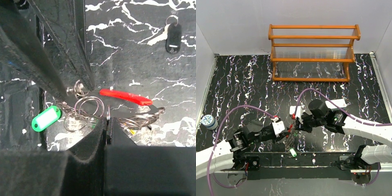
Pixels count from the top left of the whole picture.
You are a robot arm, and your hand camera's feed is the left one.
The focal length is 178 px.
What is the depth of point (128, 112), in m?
0.257
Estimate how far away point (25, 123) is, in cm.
25.6
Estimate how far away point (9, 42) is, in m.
0.086
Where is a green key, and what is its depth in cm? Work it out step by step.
Position in the image: (46, 118)
Opposite edges: (32, 128), (60, 108)
Span in the image = √((60 - 32)² + (128 - 108)²) = 34 px
Real span ≈ 4.9 cm
Distance = focal length · real span / span in the image = 178 · 4.9 / 34 = 25.7 cm
